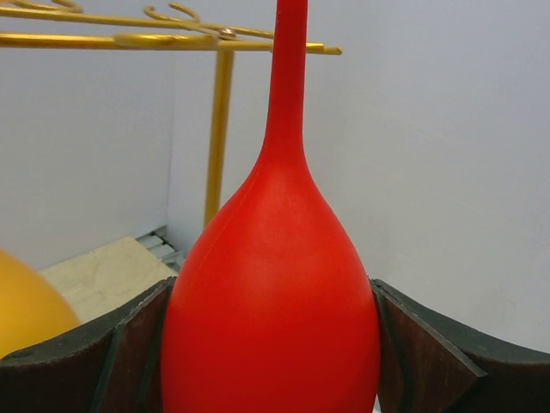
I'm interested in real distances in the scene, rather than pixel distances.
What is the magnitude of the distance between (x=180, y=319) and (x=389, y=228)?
0.298 metres

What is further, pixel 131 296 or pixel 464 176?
pixel 131 296

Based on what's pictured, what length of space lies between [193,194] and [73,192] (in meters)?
0.157

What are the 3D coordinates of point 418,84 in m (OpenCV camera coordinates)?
(0.119, -0.101, 0.308)

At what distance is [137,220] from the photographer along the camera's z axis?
1.853 feet

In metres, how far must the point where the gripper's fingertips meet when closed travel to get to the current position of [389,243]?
0.250

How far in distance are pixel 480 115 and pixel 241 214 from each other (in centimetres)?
26.0

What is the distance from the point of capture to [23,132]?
391 mm

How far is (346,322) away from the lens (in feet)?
0.317

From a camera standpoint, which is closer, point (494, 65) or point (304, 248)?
point (304, 248)

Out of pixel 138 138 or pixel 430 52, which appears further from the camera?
pixel 138 138

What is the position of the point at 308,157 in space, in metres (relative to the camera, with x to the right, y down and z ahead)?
(0.036, -0.052, 0.400)

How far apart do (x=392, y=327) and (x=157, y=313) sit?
66 mm

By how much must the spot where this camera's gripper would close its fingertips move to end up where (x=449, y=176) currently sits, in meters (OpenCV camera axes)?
(0.149, -0.053, 0.167)

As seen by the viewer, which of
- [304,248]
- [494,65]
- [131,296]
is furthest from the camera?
[131,296]

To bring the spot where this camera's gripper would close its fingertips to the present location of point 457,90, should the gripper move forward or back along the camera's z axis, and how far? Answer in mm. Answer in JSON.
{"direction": "forward", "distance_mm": 143}

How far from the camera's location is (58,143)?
0.423 meters

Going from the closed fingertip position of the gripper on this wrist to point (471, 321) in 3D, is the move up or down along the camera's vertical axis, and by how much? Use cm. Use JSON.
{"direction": "down", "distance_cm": 7.8}

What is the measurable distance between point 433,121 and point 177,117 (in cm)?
34.5

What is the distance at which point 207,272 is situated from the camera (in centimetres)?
9.9

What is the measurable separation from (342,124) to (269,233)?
288 mm

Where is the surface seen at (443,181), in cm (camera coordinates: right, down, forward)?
(14.5, -2.1, 31.9)

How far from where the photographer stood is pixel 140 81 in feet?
1.537

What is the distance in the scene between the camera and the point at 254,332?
8.9 cm

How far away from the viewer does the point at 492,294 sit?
321mm

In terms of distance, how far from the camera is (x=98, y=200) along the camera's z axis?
0.497 metres

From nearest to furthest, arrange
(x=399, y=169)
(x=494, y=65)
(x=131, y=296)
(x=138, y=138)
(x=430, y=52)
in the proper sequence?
(x=494, y=65), (x=430, y=52), (x=399, y=169), (x=131, y=296), (x=138, y=138)
